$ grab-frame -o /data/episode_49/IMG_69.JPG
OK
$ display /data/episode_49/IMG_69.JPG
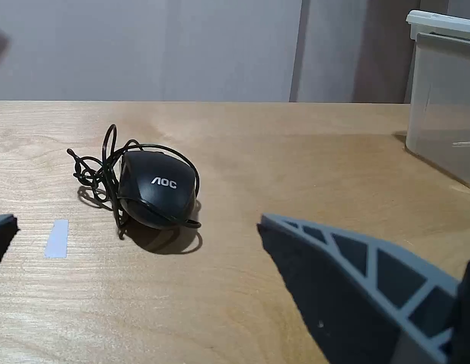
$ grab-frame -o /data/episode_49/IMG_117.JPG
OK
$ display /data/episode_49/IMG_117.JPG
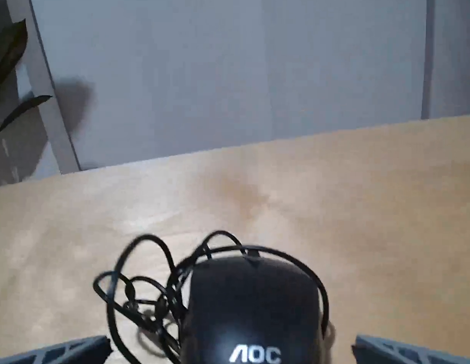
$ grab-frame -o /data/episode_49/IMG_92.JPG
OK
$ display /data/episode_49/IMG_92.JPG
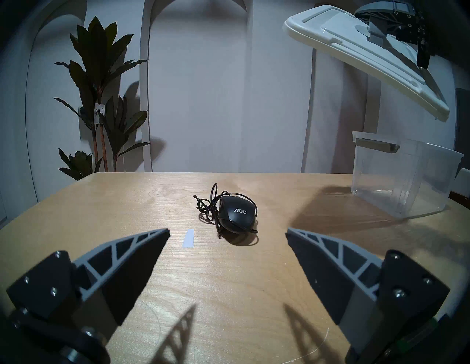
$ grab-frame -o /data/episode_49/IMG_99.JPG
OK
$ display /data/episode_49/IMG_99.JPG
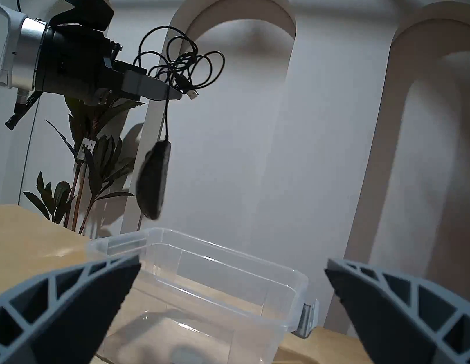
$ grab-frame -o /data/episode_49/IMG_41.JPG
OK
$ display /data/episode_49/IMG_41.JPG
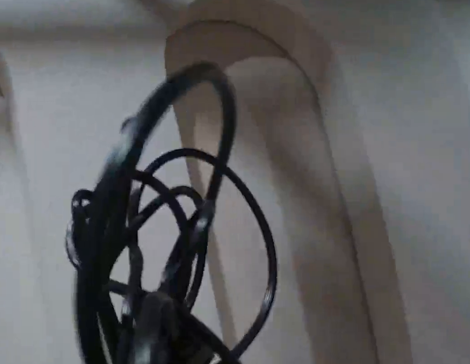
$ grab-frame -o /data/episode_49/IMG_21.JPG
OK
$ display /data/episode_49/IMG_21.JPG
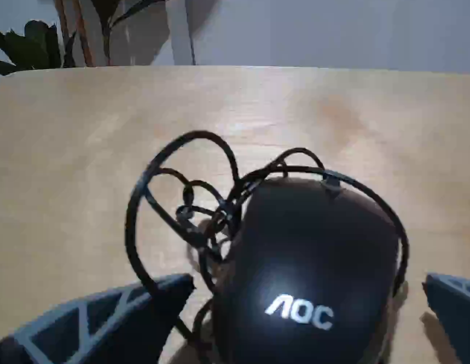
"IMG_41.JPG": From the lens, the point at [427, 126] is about 209 cm away.
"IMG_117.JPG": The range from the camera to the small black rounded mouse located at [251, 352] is 11 cm.
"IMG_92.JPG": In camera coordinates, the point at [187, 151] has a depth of 153 cm.
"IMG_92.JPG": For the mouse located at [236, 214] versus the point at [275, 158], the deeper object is the point at [275, 158].
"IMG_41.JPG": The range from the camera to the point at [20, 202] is 130 cm.
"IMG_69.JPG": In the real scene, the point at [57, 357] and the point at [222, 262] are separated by 12 cm, point to point.
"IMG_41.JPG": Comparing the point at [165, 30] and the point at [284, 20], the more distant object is the point at [284, 20].
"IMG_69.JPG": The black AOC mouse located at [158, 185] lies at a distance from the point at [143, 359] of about 10 cm.
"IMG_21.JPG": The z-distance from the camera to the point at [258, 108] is 30 cm.
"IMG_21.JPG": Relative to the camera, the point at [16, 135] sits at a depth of 31 cm.
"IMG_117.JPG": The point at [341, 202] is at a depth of 29 cm.
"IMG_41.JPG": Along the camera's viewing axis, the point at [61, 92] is 130 cm out.
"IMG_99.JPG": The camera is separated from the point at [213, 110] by 179 cm.
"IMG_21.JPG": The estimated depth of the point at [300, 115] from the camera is 28 cm.
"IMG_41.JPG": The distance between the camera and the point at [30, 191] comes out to 117 cm.
